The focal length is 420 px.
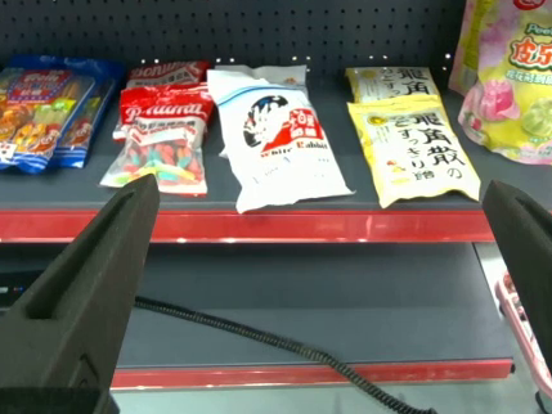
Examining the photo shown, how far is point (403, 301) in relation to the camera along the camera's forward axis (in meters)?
0.799

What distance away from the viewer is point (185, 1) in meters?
0.584

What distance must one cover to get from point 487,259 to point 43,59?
0.939m

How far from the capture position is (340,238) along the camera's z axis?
0.482 meters

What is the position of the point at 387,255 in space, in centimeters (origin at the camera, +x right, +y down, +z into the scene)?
(23.4, 10.2, 87.2)

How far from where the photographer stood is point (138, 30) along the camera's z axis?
615 millimetres

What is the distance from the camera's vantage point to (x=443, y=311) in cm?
78.0

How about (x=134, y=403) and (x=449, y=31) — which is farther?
(x=134, y=403)

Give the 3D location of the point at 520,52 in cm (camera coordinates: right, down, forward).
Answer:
(27.3, -17.3, 46.2)

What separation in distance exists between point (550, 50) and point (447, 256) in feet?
1.658

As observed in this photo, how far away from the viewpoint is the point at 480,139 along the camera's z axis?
536mm

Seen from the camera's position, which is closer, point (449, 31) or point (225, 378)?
point (449, 31)

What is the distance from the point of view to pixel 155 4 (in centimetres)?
58.8

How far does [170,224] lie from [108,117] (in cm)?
21.6

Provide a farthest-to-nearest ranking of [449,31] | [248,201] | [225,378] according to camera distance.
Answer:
[225,378] > [449,31] > [248,201]

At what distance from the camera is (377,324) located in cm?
76.8

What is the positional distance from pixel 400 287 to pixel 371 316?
9.1 cm

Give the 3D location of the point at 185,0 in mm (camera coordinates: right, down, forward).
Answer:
(-121, -280, 582)

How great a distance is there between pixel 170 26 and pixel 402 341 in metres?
0.636

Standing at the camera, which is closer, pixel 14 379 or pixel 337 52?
pixel 14 379

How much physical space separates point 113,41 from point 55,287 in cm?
62.8

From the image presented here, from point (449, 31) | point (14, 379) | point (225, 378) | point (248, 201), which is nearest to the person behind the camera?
point (14, 379)

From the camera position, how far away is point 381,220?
1.551 feet
